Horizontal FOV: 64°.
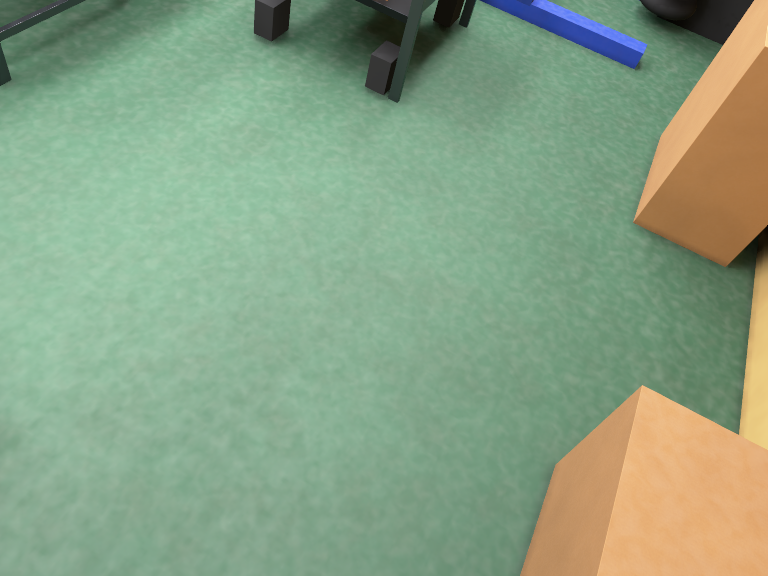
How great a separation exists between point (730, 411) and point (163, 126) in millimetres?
2795

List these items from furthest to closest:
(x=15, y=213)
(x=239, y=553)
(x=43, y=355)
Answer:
(x=15, y=213)
(x=43, y=355)
(x=239, y=553)

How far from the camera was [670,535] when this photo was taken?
4.896 feet

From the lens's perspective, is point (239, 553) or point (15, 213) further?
point (15, 213)

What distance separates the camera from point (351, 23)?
3783 mm

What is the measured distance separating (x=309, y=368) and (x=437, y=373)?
49.0 centimetres

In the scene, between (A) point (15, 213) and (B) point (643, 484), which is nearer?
(B) point (643, 484)

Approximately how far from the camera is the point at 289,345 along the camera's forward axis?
90.55 inches

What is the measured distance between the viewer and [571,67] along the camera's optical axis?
4001mm

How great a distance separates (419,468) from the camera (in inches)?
82.95

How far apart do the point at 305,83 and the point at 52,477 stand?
2297 mm

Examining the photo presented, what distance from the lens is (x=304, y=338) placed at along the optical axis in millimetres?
2332

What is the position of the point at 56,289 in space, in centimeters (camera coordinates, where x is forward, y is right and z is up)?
(224.6, -119.8, -0.5)

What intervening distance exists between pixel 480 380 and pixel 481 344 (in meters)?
0.169

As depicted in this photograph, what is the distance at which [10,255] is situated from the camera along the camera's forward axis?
7.525 ft

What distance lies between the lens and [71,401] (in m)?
2.006

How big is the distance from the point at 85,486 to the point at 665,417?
170.8cm

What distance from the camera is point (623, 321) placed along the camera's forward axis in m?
2.719

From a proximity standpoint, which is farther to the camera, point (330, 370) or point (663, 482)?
point (330, 370)

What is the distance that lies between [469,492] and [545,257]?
123.3 centimetres

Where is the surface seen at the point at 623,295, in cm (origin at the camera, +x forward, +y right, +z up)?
(281.8, 109.9, -3.4)

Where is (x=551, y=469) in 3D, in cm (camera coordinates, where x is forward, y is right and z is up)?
(220.6, 60.2, -65.2)

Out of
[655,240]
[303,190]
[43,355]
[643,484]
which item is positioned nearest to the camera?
[643,484]
